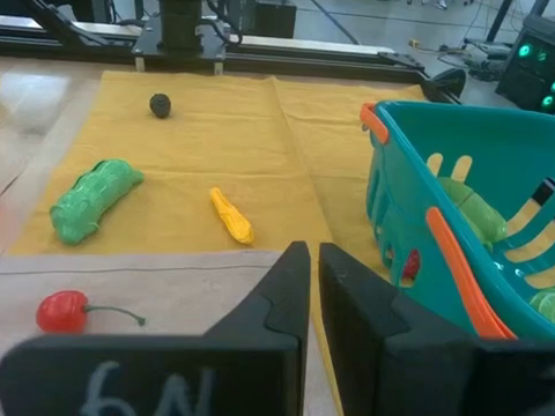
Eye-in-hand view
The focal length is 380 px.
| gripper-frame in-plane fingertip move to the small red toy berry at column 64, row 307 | Left 12 centimetres, then down 7 centimetres |
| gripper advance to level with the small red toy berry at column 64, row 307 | 7 centimetres |
